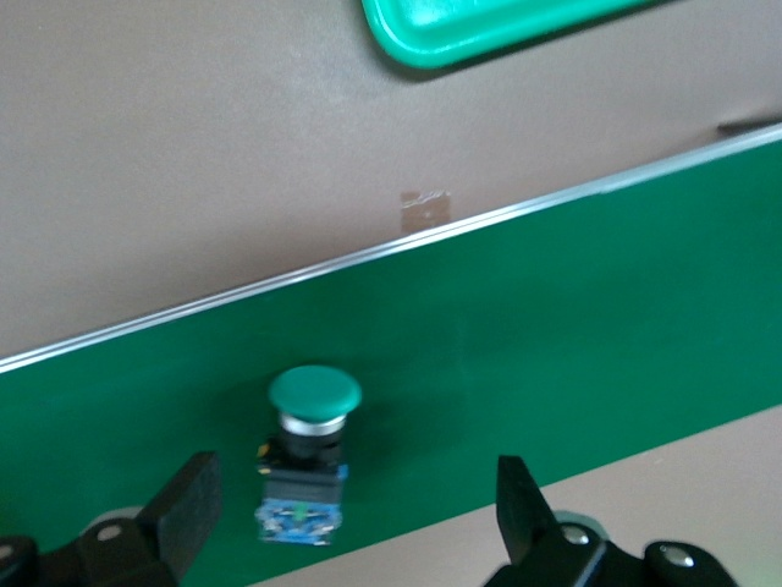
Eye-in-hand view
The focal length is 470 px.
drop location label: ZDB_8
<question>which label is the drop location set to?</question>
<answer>ZDB_8</answer>
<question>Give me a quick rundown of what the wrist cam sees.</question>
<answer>A push-button switch with a green cap is lying on a green strip that runs diagonally across a beige surface. Black gripper fingers come in from the bottom corners. Part of a bright green plastic item with a rounded corner shows at the top edge.</answer>
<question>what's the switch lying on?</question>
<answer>a green conveyor-like strip</answer>
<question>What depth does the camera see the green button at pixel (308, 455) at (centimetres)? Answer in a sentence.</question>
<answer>Relative to the camera, the green button at pixel (308, 455) sits at a depth of 21.0 cm.</answer>
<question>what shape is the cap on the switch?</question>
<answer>It's round, like a mushroom-style dome.</answer>
